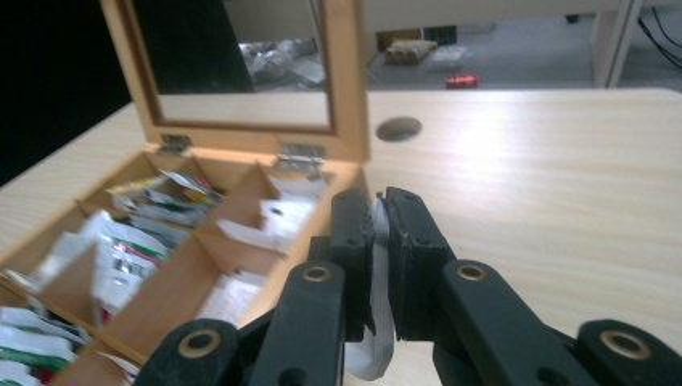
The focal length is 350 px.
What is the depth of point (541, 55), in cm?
164.9
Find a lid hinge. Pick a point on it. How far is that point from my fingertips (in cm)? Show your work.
Where the fingertips would meet: pixel (368, 213), depth: about 11.2 cm
Lid hinge: pixel (301, 156), depth: about 24.7 cm
Forward = object depth - fingertip depth = 24.7 - 11.2 = 13.5 cm
Right of the fingertips: about -3.6 cm
Down from the fingertips: about -3.2 cm
Total distance = sqrt(forward^2 + right^2 + down^2) = sqrt(13.5^2 + (-3.6)^2 + (-3.2)^2) = 14.3 cm
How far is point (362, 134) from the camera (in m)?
0.222
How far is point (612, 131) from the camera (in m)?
0.300
